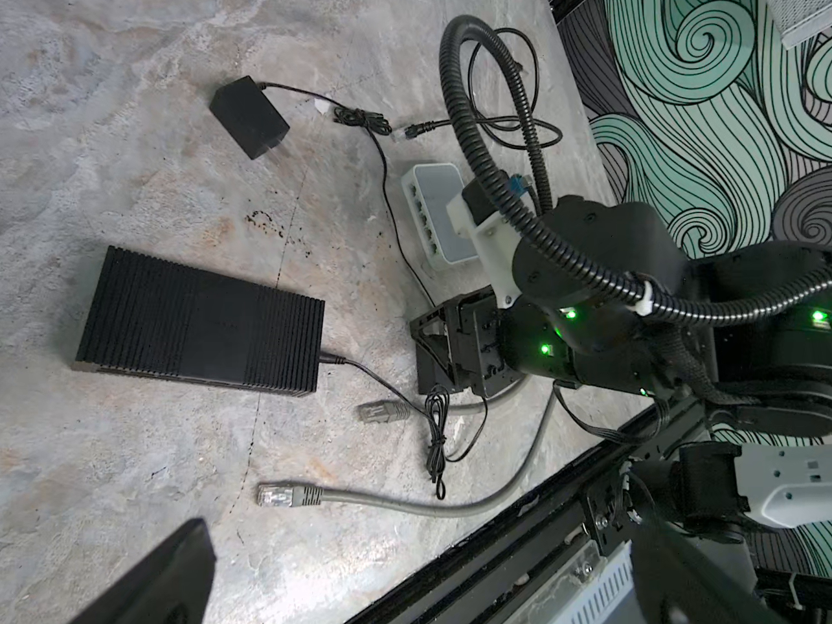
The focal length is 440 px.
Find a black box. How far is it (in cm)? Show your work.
Pixel: (179, 321)
Opposite edges: (193, 381), (221, 275)
Size in the image = √((221 - 193)² + (381 - 275)²) = 110 px
Real size ≈ 6.6 cm
Depth = focal length · real size / size in the image = 440 · 6.6 / 110 = 26.4 cm
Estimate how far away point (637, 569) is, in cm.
9.3
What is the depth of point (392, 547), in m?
0.341
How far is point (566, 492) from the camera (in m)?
0.481
